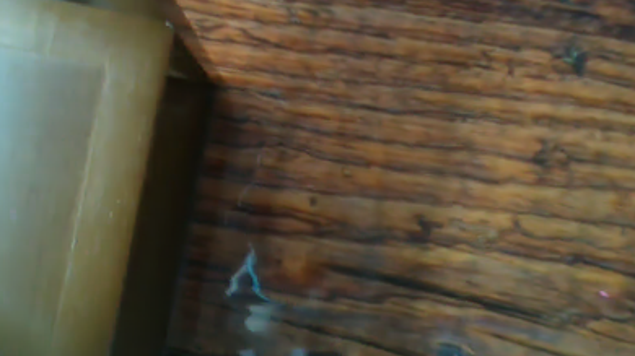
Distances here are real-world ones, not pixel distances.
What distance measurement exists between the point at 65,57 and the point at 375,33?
1.050 ft

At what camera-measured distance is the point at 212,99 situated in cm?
55.8

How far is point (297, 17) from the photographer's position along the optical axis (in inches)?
22.08

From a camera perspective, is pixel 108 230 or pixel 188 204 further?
pixel 188 204

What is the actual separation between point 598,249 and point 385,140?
18.5 cm

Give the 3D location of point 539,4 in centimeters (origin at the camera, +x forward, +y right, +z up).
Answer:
(57.3, 17.1, 13.4)

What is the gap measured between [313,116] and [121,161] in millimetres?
287

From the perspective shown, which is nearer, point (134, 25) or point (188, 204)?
point (134, 25)

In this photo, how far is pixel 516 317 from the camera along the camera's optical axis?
1.891 feet

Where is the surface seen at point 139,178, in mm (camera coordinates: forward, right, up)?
(291, -71, 0)

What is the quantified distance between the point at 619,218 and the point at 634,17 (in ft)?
0.512

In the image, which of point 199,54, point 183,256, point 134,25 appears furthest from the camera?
point 183,256

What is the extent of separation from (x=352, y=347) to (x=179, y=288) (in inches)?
5.48

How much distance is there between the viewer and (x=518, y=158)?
0.574 metres

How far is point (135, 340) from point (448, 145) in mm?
275

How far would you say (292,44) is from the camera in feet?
1.840

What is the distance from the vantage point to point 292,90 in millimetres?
561

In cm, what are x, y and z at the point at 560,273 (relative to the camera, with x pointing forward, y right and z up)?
(57.8, 18.7, -7.4)

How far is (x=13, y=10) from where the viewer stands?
11.16 inches

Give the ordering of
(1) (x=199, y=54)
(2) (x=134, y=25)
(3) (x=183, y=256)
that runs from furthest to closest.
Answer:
(3) (x=183, y=256) → (1) (x=199, y=54) → (2) (x=134, y=25)

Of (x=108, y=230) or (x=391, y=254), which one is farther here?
(x=391, y=254)

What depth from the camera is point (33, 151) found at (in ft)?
0.940

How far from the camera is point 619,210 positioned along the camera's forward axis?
580mm
